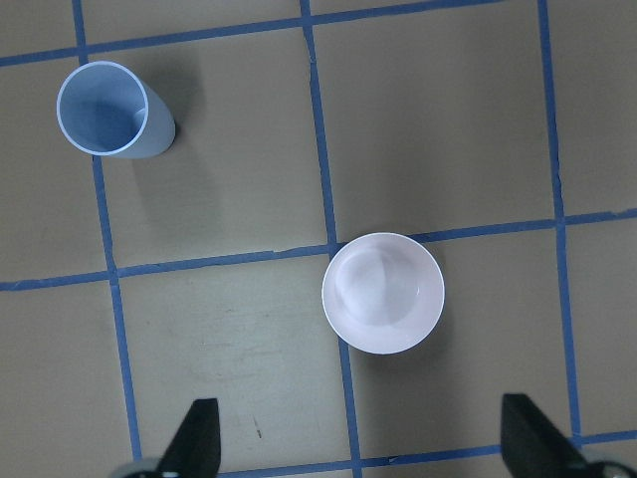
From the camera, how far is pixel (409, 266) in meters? Around 0.482 m.
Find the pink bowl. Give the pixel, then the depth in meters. (383, 292), 0.492 m
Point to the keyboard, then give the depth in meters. No keyboard in view, so I can't say.
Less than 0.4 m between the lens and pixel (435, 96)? No.
